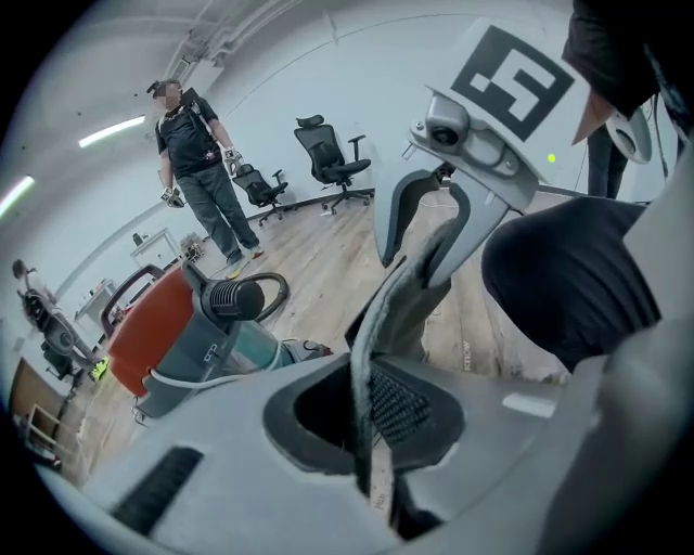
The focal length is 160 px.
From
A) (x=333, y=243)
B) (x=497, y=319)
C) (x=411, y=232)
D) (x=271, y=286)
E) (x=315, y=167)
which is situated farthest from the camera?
(x=315, y=167)

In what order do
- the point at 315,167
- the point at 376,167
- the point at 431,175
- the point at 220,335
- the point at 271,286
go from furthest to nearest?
the point at 376,167 → the point at 315,167 → the point at 271,286 → the point at 220,335 → the point at 431,175

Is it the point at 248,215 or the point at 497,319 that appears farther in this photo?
the point at 248,215

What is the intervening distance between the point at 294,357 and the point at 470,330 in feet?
1.659

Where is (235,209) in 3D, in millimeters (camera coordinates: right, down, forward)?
(-1020, -572, 1209)

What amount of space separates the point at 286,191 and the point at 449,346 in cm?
313.1

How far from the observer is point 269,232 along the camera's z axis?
6.301ft

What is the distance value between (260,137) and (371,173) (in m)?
2.007

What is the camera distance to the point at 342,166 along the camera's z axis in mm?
1580

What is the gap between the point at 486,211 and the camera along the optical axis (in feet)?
0.293

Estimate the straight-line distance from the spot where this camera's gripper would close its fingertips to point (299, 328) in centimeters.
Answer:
56.3

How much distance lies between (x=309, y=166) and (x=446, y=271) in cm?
275.4

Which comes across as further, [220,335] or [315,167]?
[315,167]

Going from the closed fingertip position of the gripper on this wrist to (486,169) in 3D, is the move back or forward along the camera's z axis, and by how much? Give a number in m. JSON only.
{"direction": "back", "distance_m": 0.034}

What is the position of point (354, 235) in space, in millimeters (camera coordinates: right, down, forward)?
(16, -281, 1160)

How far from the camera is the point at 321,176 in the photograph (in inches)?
64.87

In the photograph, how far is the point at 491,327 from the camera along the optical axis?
15.44 inches

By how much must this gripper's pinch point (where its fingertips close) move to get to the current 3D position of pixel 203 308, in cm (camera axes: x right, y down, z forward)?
(-19.8, -1.0, 5.5)

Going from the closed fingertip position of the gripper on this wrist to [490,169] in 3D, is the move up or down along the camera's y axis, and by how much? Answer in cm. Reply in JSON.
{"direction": "up", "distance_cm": 11.9}

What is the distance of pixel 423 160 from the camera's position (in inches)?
3.94

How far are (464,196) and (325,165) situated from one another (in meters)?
2.087

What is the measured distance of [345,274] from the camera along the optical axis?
2.674 ft

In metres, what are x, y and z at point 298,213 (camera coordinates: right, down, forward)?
(-0.815, -0.947, 2.359)

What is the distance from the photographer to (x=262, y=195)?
7.286 feet

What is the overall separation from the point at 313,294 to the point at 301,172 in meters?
2.392

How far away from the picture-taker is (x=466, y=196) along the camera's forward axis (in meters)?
0.095

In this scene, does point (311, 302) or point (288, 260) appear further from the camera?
point (288, 260)
